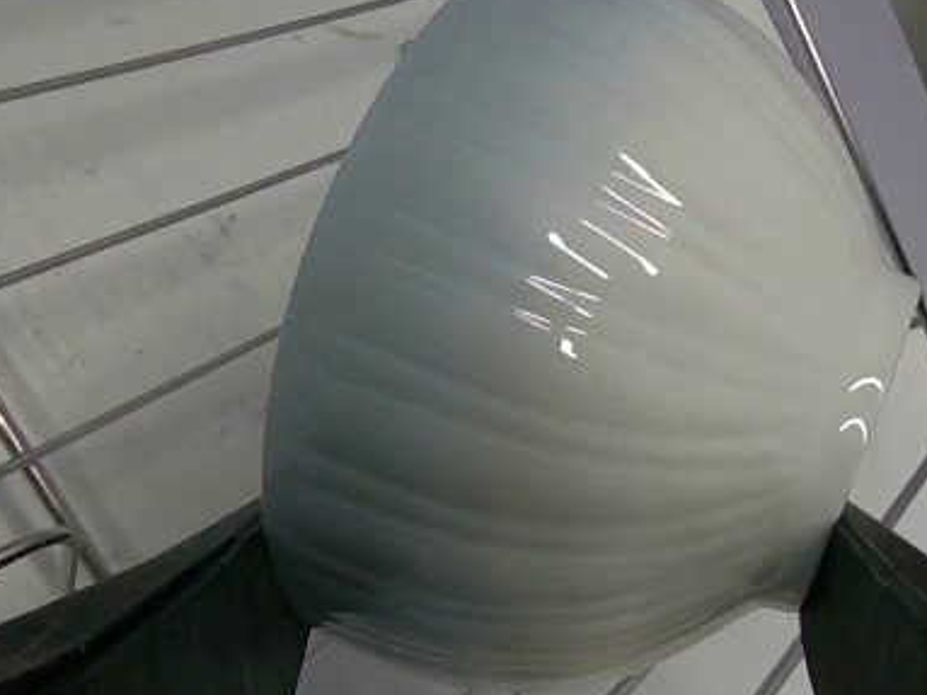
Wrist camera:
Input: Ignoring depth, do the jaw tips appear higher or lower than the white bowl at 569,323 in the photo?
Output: In the photo, the jaw tips appear lower than the white bowl at 569,323.
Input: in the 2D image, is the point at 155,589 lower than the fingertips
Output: Yes.
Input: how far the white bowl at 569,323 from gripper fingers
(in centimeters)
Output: 6.1 centimeters from the fingertips.
